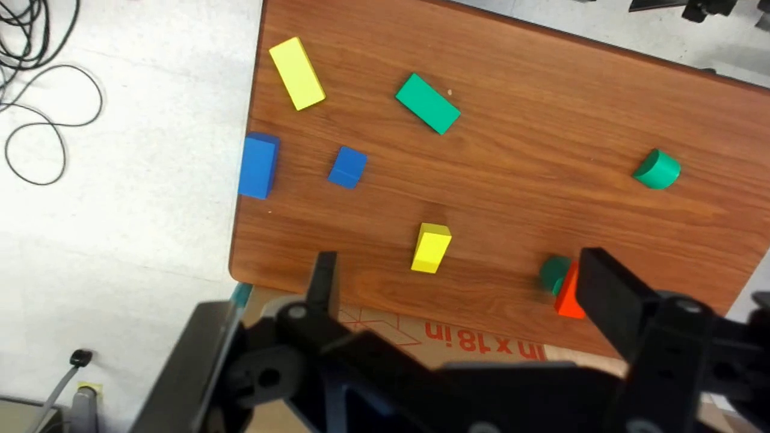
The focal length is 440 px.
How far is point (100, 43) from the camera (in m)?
1.095
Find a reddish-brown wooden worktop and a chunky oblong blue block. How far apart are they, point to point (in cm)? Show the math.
Reddish-brown wooden worktop: pixel (523, 162), depth ≈ 45.6 cm
Chunky oblong blue block: pixel (257, 168), depth ≈ 42.3 cm
Offset in the image plane ≈ 26.6 cm
Depth offset = 45.6 - 42.3 = 3.3 cm
Straight-line distance = sqrt(offset in the image plane^2 + depth offset^2) = sqrt(26.6^2 + 3.3^2) = 26.8 cm
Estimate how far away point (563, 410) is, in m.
0.084
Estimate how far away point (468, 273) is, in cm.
50.0
